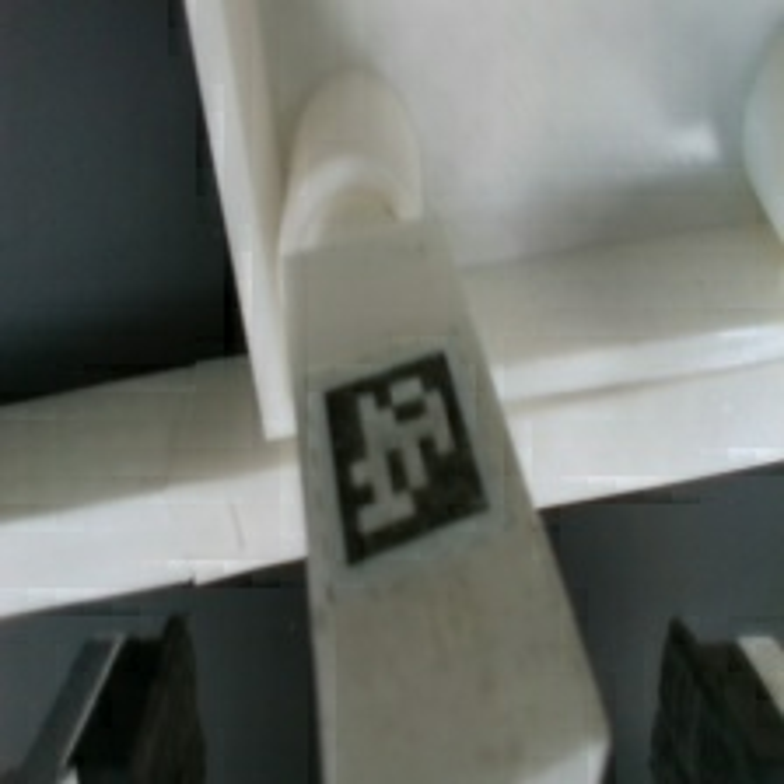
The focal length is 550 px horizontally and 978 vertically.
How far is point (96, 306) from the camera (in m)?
0.162
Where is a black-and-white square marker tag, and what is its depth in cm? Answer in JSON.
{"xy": [404, 460], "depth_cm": 8.1}
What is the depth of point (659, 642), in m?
0.226
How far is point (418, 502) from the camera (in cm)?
7.7
